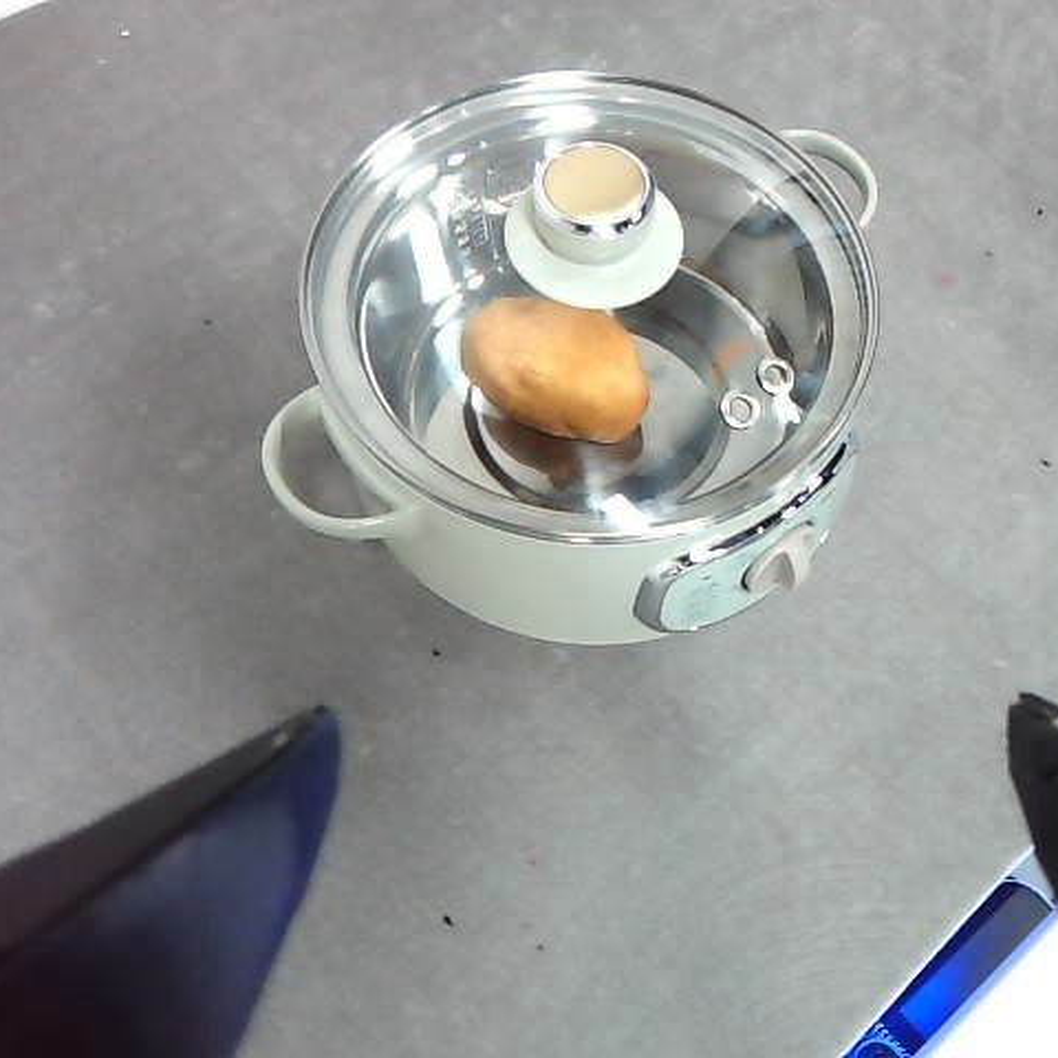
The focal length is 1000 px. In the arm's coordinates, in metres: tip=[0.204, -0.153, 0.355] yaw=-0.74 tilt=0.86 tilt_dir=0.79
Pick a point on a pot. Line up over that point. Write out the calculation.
Pot: pixel (596, 532)
Where the gripper would land: (635, 974)
Gap right in the image ~ -0.019 m
Gap up in the image ~ 0.138 m
Image right, in the arm's axes = (cos(yaw), sin(yaw)) = (cos(-0.74), sin(-0.74)) = (0.738, -0.674)
Image up, in the arm's axes = (-sin(yaw), cos(yaw)) = (0.674, 0.738)
Move = gap right * image right + gap up * image up = -0.019 * (0.738, -0.674) + 0.138 * (0.674, 0.738) = (0.079, 0.115) m
Goal = tip + move = (0.204, -0.153) + (0.079, 0.115) = (0.283, -0.038) m
Length of the move = sqrt(0.079**2 + 0.115**2) = 0.140 m
Lined up before moving (within 0.02 m)? 0.140 >= 0.02, so no
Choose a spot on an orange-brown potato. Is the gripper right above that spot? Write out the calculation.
Orange-brown potato: pixel (554, 366)
Where the gripper would land: (635, 974)
Gap right in the image ~ -0.042 m
Gap up in the image ~ 0.237 m
Image right, in the arm's axes = (cos(yaw), sin(yaw)) = (cos(-0.74), sin(-0.74)) = (0.738, -0.674)
Image up, in the arm's axes = (-sin(yaw), cos(yaw)) = (0.674, 0.738)
Move = gap right * image right + gap up * image up = -0.042 * (0.738, -0.674) + 0.237 * (0.674, 0.738) = (0.129, 0.203) m
Goal = tip + move = (0.204, -0.153) + (0.129, 0.203) = (0.333, 0.050) m
Length of the move = sqrt(0.129**2 + 0.203**2) = 0.241 m
Lined up (within 0.02 m)? 0.241 >= 0.02, so no
